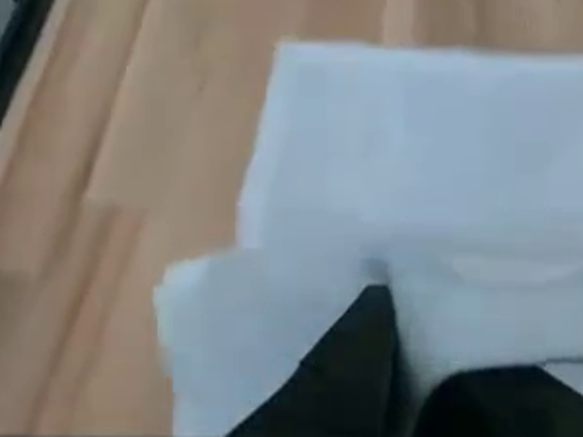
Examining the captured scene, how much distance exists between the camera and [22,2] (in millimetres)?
357

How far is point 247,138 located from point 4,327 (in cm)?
13.5

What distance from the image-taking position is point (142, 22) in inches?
13.71

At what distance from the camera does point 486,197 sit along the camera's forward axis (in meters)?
0.290

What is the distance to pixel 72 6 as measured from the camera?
35.5 centimetres

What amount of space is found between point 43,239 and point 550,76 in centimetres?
26.1

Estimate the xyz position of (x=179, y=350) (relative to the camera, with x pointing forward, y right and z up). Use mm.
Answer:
(264, -45, -54)

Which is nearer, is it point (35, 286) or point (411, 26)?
point (35, 286)

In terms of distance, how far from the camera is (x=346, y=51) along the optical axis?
1.088 ft

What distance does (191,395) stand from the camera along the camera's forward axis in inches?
10.04

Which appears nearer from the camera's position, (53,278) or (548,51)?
(53,278)

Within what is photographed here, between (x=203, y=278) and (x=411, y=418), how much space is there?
193 mm

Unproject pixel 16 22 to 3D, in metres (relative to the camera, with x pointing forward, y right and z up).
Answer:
(0.351, -0.150, 0.107)

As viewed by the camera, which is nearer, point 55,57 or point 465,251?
point 465,251

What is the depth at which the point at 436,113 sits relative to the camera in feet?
1.024

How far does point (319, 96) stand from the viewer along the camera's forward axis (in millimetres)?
319

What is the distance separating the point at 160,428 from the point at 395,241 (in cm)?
12.5
